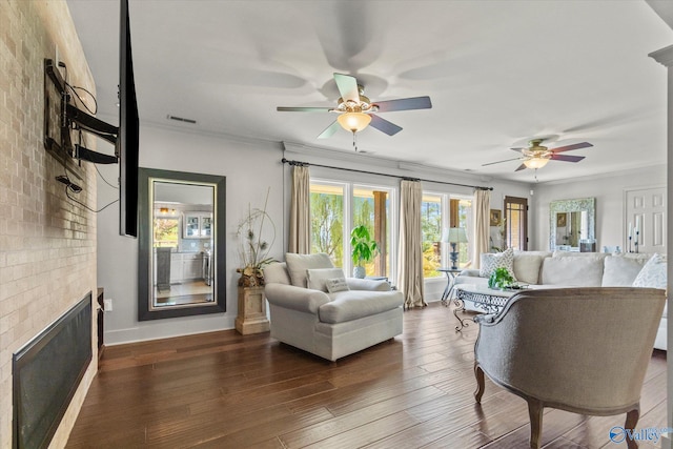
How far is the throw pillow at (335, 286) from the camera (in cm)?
394.3
